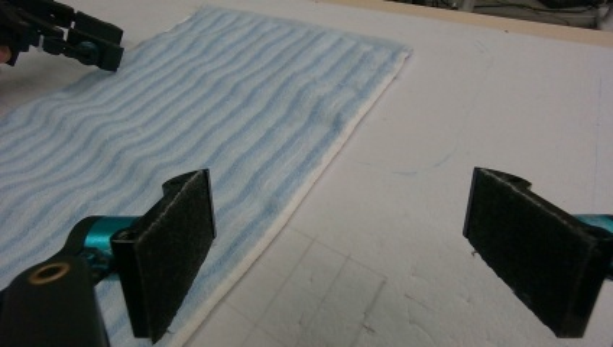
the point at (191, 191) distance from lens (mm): 89
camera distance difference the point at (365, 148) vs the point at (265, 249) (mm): 40
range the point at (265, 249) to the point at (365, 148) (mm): 89
